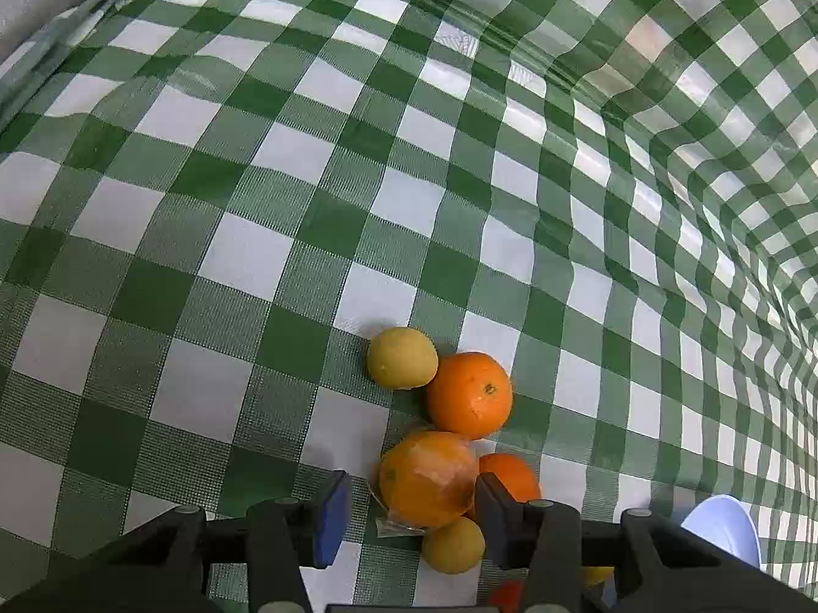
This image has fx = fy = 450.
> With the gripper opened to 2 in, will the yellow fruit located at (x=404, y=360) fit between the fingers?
yes
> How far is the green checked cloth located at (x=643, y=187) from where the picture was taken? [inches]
around 12.3 in
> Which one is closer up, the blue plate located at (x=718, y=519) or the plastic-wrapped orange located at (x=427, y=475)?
the plastic-wrapped orange
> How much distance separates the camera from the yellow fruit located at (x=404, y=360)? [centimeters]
around 18.0 cm
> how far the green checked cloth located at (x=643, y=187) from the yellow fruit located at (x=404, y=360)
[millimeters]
around 273 mm
